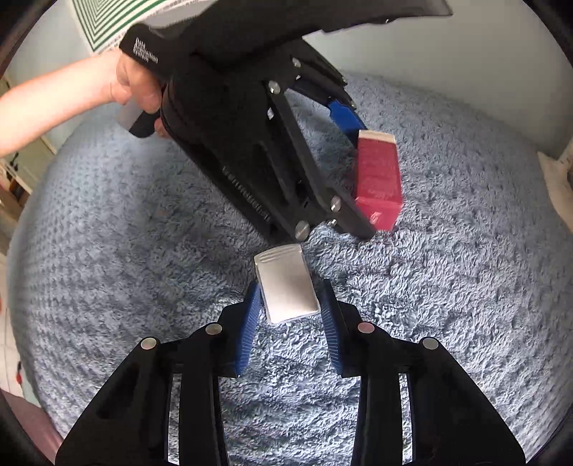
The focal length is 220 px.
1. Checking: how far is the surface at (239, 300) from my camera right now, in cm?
about 12.4 cm
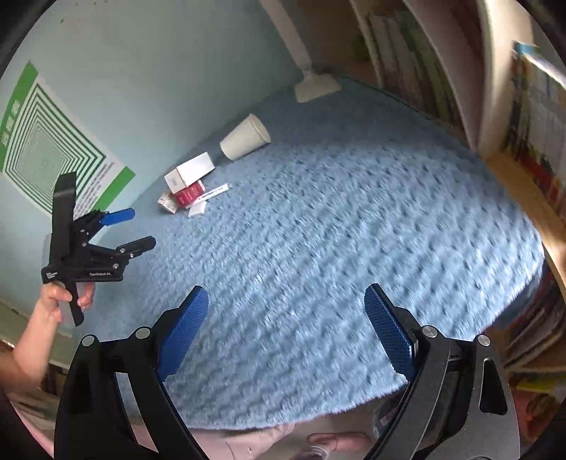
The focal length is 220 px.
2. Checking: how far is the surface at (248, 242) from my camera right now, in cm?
about 31.4 cm
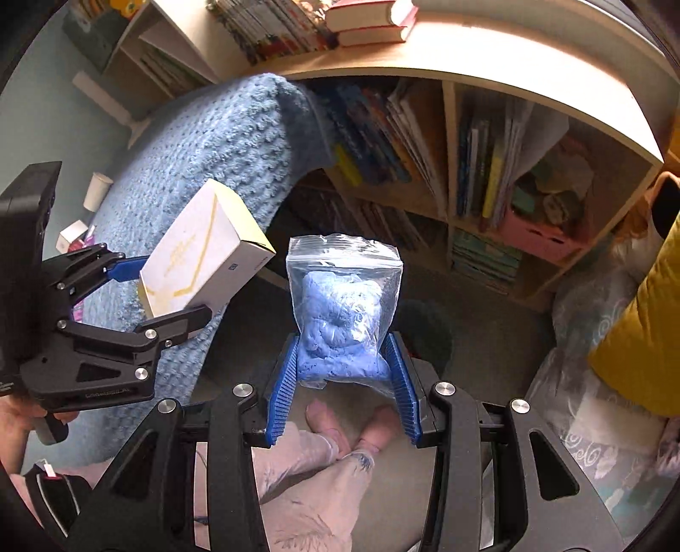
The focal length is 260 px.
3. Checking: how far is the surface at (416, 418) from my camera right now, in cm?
about 6.6 cm
